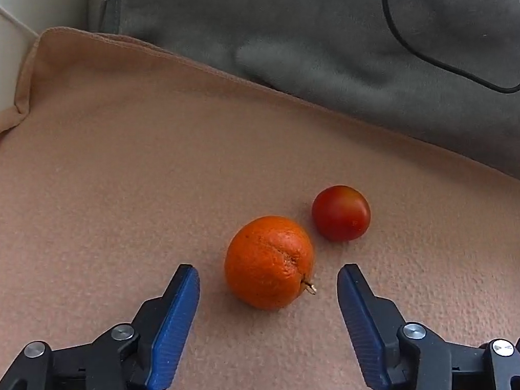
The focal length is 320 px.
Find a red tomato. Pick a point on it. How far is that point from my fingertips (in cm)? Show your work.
Where the fingertips would meet: at (268, 271), depth ≈ 13.1 cm
Red tomato: at (341, 215), depth ≈ 15.9 cm
Forward = object depth − fingertip depth = 15.9 − 13.1 = 2.8 cm
Right of the fingertips ≈ 3.8 cm
Down from the fingertips ≈ -2.1 cm
Distance = √(forward² + right² + down²) = √(2.8² + 3.8² + (-2.1)²) = 5.2 cm
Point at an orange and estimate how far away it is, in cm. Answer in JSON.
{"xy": [270, 257], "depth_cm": 11.8}
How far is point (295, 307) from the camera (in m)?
0.140
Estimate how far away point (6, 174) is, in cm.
13.1
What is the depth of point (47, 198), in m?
0.134
